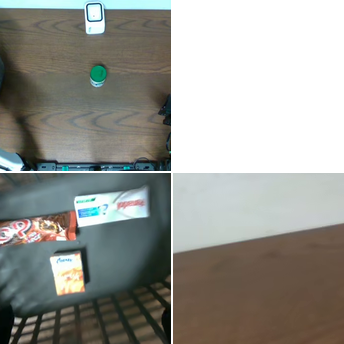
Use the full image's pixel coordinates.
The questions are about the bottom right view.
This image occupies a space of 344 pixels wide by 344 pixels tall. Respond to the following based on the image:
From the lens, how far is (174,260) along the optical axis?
0.58 meters

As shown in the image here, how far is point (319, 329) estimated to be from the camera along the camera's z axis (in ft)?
1.19

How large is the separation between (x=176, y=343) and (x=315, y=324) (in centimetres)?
16.1

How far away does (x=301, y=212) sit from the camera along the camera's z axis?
59.1cm

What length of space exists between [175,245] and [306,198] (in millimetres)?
244

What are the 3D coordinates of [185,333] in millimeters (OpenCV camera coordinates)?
(-85, 90, 398)

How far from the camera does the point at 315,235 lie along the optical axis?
0.59 metres

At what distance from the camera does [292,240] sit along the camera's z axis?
0.58m

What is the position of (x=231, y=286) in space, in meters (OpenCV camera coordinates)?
(-0.037, 0.040, 0.478)

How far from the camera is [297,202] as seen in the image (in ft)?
1.91

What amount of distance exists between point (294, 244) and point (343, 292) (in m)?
0.17

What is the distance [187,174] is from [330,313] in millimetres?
323

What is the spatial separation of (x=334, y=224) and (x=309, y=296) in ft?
0.77

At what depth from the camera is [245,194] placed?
56.8 cm

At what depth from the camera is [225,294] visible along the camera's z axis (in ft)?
1.51

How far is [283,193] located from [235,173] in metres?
0.09

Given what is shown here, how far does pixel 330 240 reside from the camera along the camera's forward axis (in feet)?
1.84

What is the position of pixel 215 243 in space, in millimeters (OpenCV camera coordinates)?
(-74, -25, 601)
